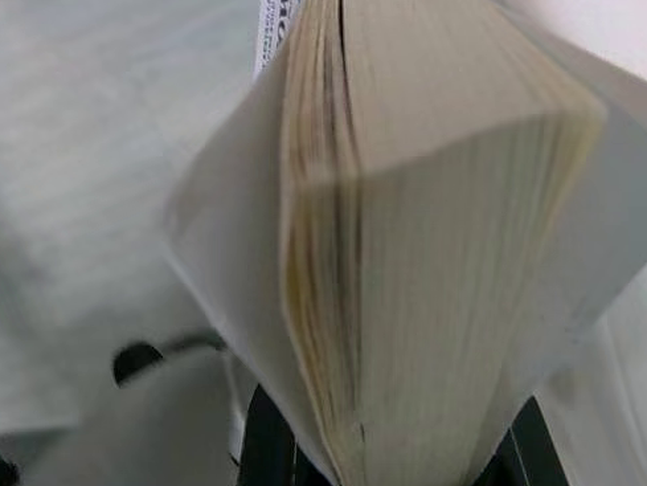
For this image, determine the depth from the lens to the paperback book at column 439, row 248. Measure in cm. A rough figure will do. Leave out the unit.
6
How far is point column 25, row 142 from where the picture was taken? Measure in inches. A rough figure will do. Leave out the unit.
27
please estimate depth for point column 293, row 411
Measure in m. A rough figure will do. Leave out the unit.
0.06
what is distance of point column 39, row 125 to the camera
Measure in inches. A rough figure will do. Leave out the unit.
27
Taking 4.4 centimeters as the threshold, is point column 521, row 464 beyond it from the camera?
Yes.
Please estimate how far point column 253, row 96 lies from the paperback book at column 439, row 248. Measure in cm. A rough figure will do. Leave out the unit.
3
